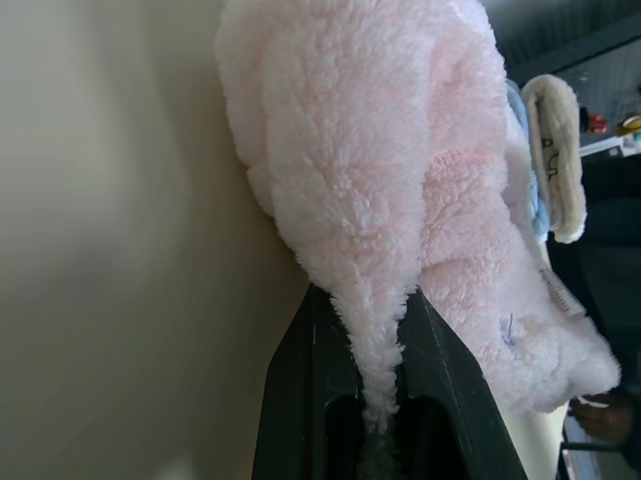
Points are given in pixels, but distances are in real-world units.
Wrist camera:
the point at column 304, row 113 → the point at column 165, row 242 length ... 3 cm
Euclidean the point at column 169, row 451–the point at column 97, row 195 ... 4 cm
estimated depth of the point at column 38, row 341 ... 6 cm
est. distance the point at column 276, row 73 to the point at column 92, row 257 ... 4 cm
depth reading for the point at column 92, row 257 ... 6 cm
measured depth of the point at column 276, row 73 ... 6 cm
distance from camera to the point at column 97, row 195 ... 7 cm
